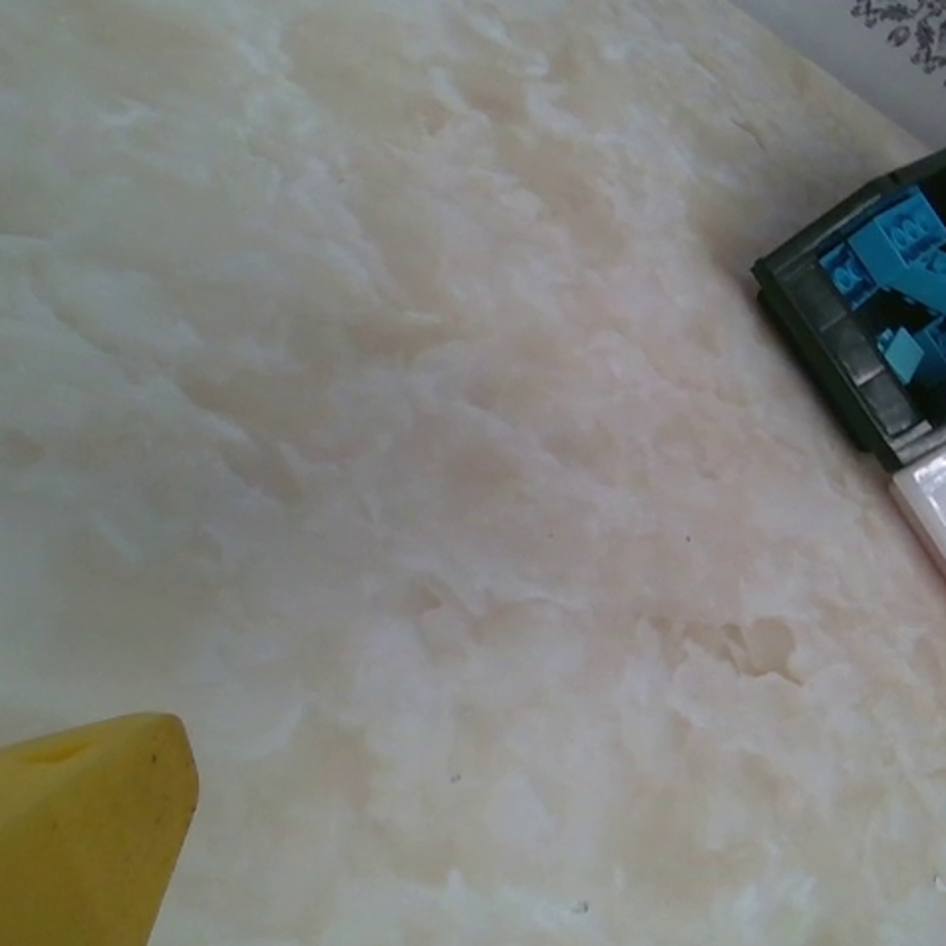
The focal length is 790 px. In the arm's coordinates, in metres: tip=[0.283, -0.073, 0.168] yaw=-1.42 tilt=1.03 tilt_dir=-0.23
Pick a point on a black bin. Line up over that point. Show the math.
Black bin: at (819, 320)
Going straight down, the gripper lands at: (275, 814)
Offset right in the picture ≈ 0.201 m
Offset up in the picture ≈ 0.221 m
Picture right, in the arm's axes = (cos(yaw), sin(yaw)) = (cos(-1.42), sin(-1.42)) = (0.150, -0.989)
Picture up, in the arm's axes = (-sin(yaw), cos(yaw)) = (0.989, 0.150)
Move = offset right · picture right + offset up · picture up = 0.201 · (0.150, -0.989) + 0.221 · (0.989, 0.150) = (0.249, -0.166) m
Target = tip + move = (0.283, -0.073) + (0.249, -0.166) = (0.532, -0.239) m
Length of the move = √(0.249² + (-0.166)²) = 0.299 m
Lined up before the move (within 0.02 m)? 0.299 ≥ 0.02, so no
